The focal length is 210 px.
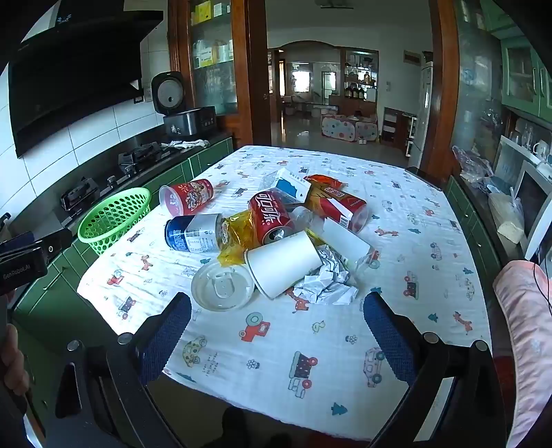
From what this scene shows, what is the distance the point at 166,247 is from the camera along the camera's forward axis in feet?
1.258

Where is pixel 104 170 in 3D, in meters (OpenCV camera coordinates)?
(-1.035, -0.388, 0.936)

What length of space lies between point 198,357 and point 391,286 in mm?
299

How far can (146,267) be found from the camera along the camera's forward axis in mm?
343

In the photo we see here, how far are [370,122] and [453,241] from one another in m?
4.113

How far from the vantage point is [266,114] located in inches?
51.85

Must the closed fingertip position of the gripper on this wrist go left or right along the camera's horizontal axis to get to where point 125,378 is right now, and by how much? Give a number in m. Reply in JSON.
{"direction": "left", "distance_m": 0.047}

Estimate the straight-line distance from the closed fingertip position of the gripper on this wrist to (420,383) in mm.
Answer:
98

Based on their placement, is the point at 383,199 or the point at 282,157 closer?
the point at 383,199

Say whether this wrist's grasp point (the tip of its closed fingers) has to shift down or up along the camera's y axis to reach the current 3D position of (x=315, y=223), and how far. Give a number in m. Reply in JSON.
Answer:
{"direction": "up", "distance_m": 0.058}

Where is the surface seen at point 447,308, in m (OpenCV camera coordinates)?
(0.280, 0.120, 0.243)

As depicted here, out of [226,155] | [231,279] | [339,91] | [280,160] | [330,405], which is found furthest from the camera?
[339,91]

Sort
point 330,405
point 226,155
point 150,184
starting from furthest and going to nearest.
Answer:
point 226,155, point 150,184, point 330,405

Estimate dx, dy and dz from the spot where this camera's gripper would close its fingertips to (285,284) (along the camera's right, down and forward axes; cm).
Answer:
(1.2, 2.7, 13.5)

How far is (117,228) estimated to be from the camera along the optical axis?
42.0 centimetres

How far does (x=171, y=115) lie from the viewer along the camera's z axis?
99.9 centimetres

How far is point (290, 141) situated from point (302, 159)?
3.188 metres

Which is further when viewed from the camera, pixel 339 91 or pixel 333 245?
pixel 339 91

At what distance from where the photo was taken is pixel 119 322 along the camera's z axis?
0.252 meters

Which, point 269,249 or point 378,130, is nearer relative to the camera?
point 269,249

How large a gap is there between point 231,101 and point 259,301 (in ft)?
4.465

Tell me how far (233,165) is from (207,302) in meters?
0.510

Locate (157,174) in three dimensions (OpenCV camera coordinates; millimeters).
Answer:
(-541, -276, 841)

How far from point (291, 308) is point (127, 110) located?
1.477 meters

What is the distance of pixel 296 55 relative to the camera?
12.832ft

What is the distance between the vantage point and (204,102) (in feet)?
4.125

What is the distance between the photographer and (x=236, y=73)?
1.001 meters
